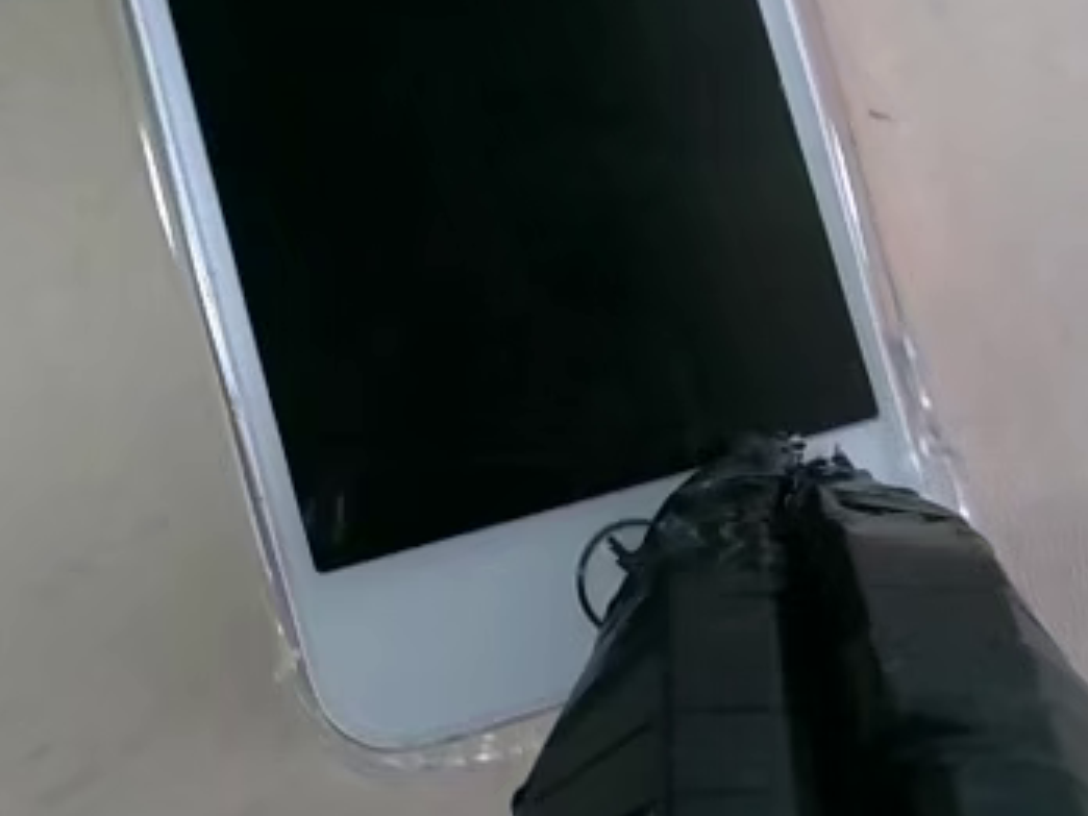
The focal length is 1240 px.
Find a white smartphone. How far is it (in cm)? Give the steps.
Location: (514, 211)
Endpoints: (171, 230), (807, 45)
Size in the image = √((807 − 171)² + (230 − 45)²) = 662 px
True size ≈ 6.2 cm
Depth = focal length × true size ÷ size in the image = 1240 × 6.2 ÷ 662 = 11.6 cm
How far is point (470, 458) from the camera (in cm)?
11.0
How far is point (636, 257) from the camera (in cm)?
11.4
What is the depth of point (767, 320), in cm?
11.6
